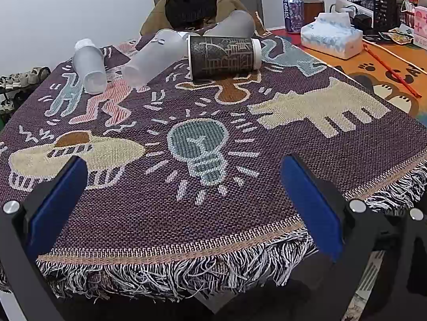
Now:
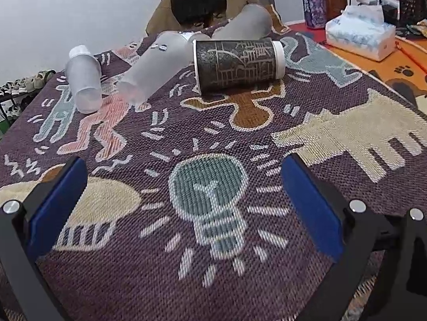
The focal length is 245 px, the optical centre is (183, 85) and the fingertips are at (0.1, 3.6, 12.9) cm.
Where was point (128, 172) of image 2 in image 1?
[133, 132]
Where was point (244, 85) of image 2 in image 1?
[228, 72]
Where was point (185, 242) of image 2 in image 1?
[180, 175]
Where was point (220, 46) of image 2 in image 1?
[209, 41]
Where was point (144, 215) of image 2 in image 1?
[148, 160]
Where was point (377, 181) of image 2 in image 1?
[330, 137]
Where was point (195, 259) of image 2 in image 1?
[189, 187]
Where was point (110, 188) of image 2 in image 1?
[119, 144]
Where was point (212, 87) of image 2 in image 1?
[201, 74]
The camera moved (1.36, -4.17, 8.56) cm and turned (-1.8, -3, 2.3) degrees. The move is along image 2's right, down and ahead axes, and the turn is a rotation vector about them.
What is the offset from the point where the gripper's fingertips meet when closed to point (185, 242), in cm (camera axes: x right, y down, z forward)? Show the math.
In image 1: (180, 175)
Lens distortion: too large to triangulate
Estimated depth ≈ 17.9 cm
Right of the camera ≈ 0.2 cm
Down from the camera ≈ 13.4 cm
From the fingertips = (right, down, depth) − fingertips = (0.2, 13.4, 17.9) − (0.1, 3.6, 12.9) = (0.1, 9.8, 5.0) cm
Between the fingers? no
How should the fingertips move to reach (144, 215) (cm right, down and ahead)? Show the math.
In image 1: (148, 160)
Lens distortion: too large to triangulate
Estimated depth ≈ 21.3 cm
Right of the camera ≈ -3.7 cm
Down from the camera ≈ 12.7 cm
From the fingertips = (right, down, depth) − fingertips = (-3.7, 12.7, 21.3) − (0.1, 3.6, 12.9) = (-3.8, 9.1, 8.4) cm
Between the fingers? no
